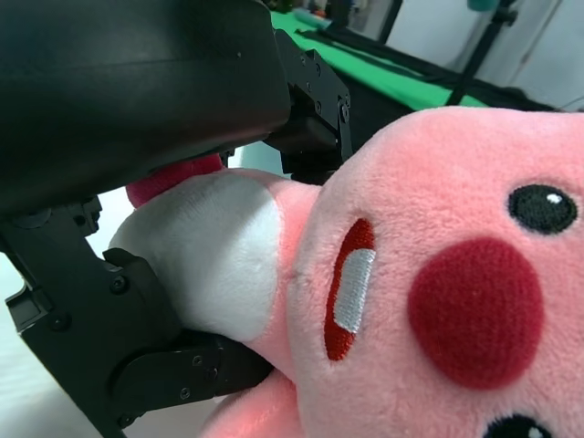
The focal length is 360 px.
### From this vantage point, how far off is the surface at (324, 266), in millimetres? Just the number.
79

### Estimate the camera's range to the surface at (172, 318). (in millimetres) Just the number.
88

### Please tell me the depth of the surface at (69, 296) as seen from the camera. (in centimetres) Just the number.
7.4

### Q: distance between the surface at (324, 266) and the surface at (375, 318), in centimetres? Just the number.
1.6

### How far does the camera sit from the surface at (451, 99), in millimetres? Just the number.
658

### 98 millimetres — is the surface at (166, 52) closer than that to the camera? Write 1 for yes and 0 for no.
1

